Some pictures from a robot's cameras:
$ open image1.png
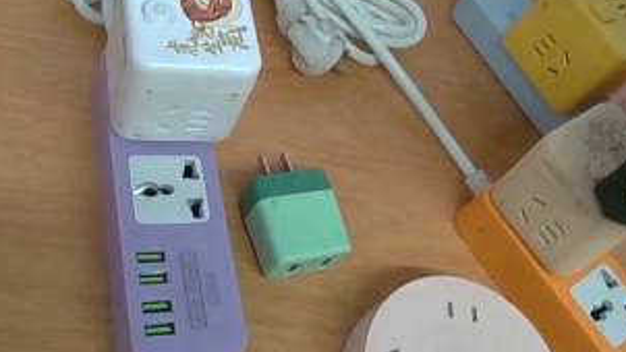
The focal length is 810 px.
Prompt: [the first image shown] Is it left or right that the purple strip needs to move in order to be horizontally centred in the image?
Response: Right.

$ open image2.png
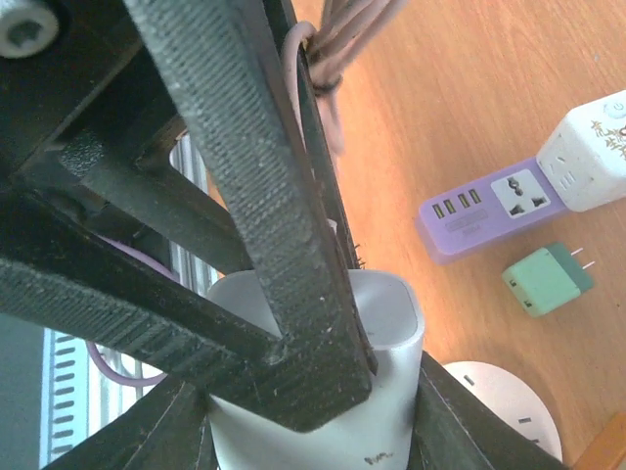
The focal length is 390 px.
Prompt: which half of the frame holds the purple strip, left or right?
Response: Right.

